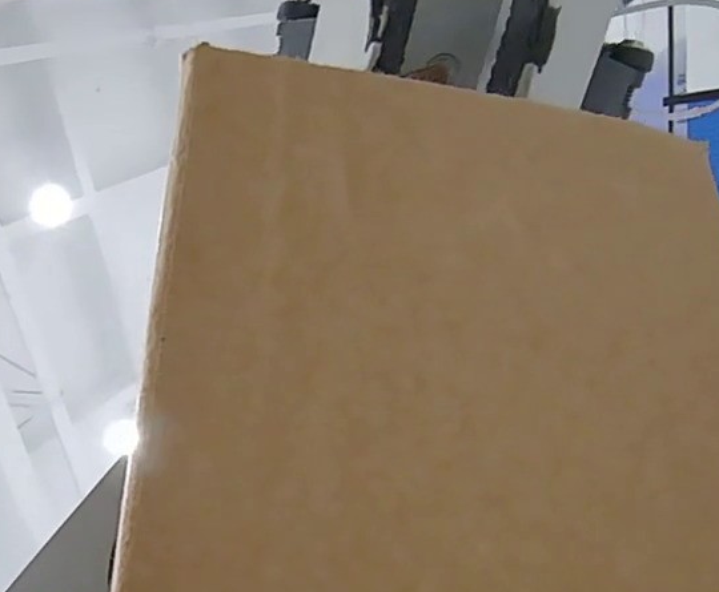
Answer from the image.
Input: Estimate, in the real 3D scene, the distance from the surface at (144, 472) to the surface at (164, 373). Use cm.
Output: 1.2 centimetres
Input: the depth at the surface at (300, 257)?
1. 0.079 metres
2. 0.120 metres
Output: 1.
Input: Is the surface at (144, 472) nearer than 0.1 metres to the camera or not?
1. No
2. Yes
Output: 2.
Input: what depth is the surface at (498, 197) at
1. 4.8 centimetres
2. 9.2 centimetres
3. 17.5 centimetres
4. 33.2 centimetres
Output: 2.
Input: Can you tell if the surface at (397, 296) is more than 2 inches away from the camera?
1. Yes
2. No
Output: 1.
